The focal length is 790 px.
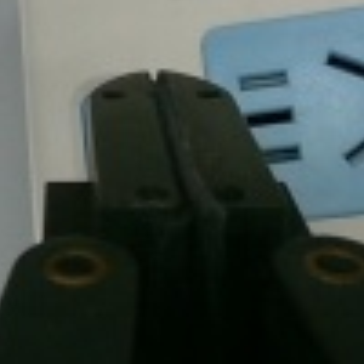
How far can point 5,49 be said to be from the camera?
0.553 ft

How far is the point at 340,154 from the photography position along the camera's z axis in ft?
0.425

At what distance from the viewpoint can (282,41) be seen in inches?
5.27

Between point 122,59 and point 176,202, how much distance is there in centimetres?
6.0

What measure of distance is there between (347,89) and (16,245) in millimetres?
72

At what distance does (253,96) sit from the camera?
13.2 cm

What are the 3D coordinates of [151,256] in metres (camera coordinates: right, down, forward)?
(-0.003, 0.007, 0.080)

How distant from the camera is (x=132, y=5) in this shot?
13.7 cm

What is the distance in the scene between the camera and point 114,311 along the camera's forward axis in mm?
68

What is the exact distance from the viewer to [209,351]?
8.2cm

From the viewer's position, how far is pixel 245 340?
8.3 centimetres

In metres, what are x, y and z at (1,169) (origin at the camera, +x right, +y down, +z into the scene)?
(-0.038, -0.003, 0.164)

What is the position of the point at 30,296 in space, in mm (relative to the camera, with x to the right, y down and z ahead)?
(-13, 10, 69)

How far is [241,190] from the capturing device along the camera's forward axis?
0.083 metres

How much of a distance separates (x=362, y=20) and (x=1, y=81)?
77 mm

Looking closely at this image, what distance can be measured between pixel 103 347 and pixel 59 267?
0.013m

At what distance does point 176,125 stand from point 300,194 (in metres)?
0.039
